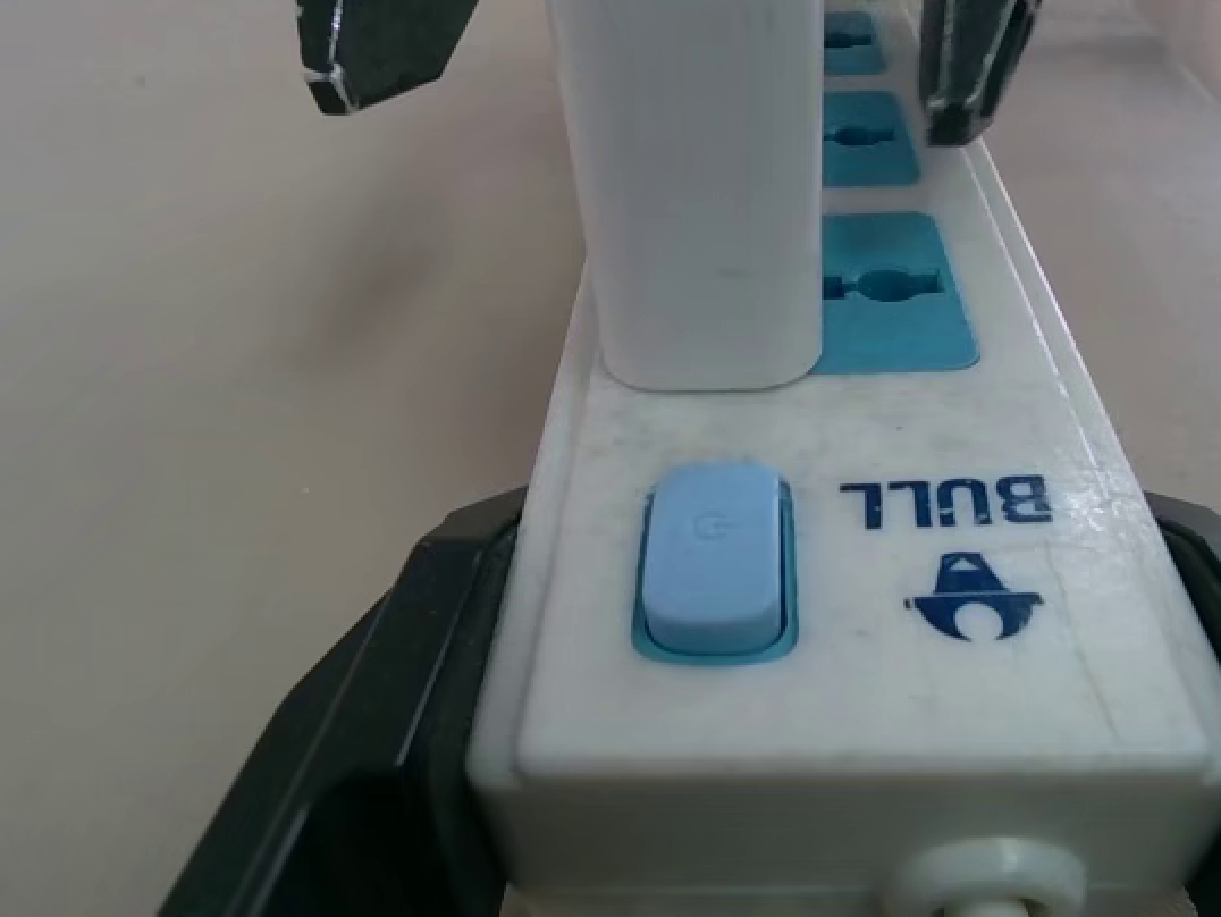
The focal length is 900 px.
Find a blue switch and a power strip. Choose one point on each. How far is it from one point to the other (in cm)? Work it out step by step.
Blue switch: at (713, 604), depth ≈ 6.6 cm
Power strip: at (965, 752), depth ≈ 6.1 cm
Offset in the image plane ≈ 1.9 cm
Depth offset = 6.6 − 6.1 = 0.5 cm
Distance = √(offset in the image plane² + depth offset²) = √(1.9² + 0.5²) = 2.0 cm
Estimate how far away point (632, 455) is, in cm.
8.2
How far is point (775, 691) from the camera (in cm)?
6.4
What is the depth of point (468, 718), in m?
0.064
